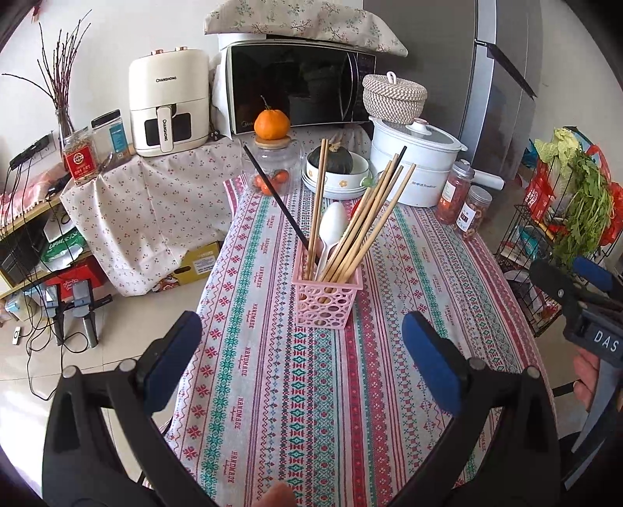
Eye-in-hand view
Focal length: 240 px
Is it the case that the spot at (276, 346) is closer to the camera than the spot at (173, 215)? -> Yes
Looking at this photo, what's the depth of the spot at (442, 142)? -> About 43 cm
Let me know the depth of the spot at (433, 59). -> About 51 cm
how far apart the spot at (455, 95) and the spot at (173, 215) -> About 93 cm
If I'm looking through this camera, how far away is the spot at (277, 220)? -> About 48 cm
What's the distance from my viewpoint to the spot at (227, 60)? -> About 42 cm
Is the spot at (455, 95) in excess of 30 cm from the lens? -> Yes
